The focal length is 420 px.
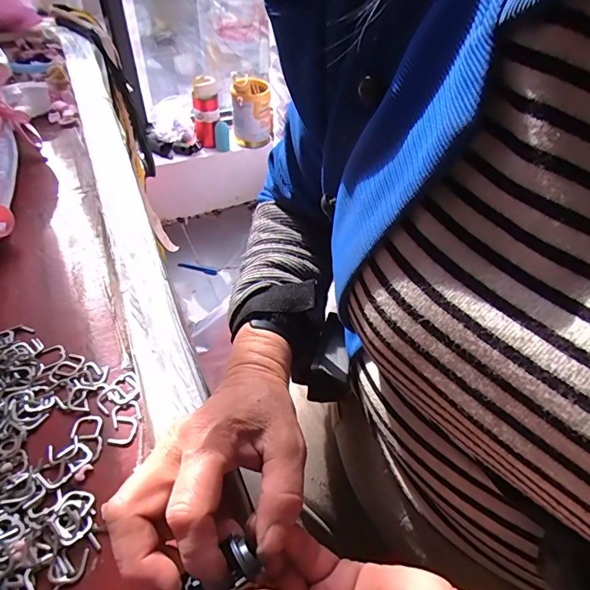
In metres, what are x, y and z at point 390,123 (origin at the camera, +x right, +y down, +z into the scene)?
(0.041, -0.074, 0.182)

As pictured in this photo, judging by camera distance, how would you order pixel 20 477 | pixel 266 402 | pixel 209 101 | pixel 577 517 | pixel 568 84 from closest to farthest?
pixel 568 84
pixel 577 517
pixel 266 402
pixel 20 477
pixel 209 101

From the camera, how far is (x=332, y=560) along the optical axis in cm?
21.9

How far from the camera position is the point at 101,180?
0.46 m

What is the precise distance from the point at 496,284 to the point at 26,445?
30.1cm

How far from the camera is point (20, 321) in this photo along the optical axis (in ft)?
1.14

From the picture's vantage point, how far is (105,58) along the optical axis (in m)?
0.72

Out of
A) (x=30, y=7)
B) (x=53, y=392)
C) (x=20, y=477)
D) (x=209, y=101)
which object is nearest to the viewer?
(x=20, y=477)

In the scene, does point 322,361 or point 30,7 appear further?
point 30,7

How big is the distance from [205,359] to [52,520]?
53.4 cm

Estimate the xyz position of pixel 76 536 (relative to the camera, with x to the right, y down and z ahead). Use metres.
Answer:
(-0.127, 0.140, 0.245)

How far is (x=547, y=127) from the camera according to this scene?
0.14 meters

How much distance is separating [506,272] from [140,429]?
0.822 feet

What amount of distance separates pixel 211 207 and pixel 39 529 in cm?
135.8

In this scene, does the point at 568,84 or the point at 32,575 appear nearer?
the point at 568,84

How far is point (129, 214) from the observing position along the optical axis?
0.42m

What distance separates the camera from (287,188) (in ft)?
1.06

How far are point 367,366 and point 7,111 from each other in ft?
1.69

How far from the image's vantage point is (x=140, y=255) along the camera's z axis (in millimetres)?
385

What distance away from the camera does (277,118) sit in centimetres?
109.9

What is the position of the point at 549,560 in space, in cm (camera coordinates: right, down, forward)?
(11.4, 11.8, 18.9)

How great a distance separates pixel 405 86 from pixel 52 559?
0.30 m

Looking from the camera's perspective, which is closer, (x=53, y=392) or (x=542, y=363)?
(x=542, y=363)
